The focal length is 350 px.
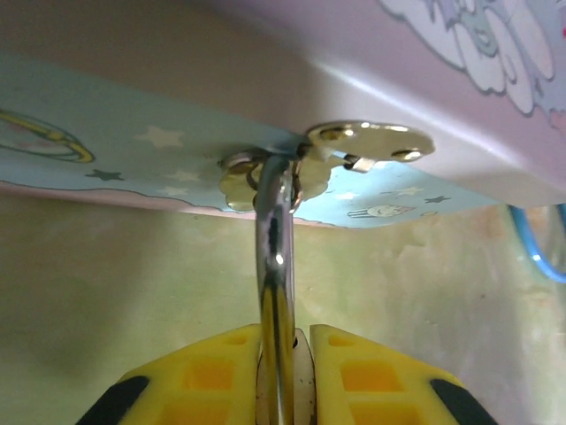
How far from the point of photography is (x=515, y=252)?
25.8 centimetres

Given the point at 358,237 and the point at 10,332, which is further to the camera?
the point at 358,237

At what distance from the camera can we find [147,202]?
8.9 centimetres

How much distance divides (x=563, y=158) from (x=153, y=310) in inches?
4.31

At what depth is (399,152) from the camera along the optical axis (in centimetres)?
5.6

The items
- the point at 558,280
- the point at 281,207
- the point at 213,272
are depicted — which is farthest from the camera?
the point at 558,280

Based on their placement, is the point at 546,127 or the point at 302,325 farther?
the point at 302,325

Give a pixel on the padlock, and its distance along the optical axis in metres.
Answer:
(276, 257), 0.056 metres

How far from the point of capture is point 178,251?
9.7cm

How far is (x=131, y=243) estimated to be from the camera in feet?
0.294

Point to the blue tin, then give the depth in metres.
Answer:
(133,133), 0.054 metres

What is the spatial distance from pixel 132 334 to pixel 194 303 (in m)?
0.018

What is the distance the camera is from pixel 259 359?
2.95 inches

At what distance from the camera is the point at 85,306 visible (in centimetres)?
8.1

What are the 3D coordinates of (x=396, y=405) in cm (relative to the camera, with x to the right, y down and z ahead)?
(1.9, 3.3, 5.8)

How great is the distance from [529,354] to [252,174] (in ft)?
0.908

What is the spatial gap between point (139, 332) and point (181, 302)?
1.3cm

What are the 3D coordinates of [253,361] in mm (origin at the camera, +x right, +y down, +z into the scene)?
(-6, 31, 71)

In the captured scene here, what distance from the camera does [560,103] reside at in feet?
0.298
